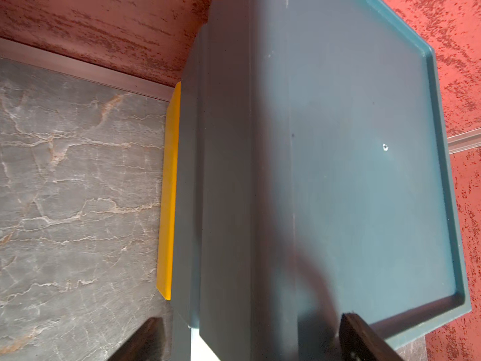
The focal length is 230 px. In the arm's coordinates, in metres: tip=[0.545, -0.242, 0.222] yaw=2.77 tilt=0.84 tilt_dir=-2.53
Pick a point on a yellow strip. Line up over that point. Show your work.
Yellow strip: pixel (168, 194)
Spot straight below the gripper: (252, 326)
Gap right in the picture ≈ -0.009 m
Gap up in the picture ≈ 0.080 m
Picture right, in the arm's axes = (cos(yaw), sin(yaw)) = (cos(2.77), sin(2.77)) = (-0.932, 0.363)
Picture up, in the arm's axes = (-sin(yaw), cos(yaw)) = (-0.363, -0.932)
Move = gap right · picture right + gap up · picture up = -0.009 · (-0.932, 0.363) + 0.080 · (-0.363, -0.932) = (-0.021, -0.078) m
Target = tip + move = (0.545, -0.242) + (-0.021, -0.078) = (0.524, -0.320) m
Distance to move = √((-0.021)² + (-0.078)²) = 0.081 m
Already lined up (within 0.02 m)? 0.081 ≥ 0.02, so no
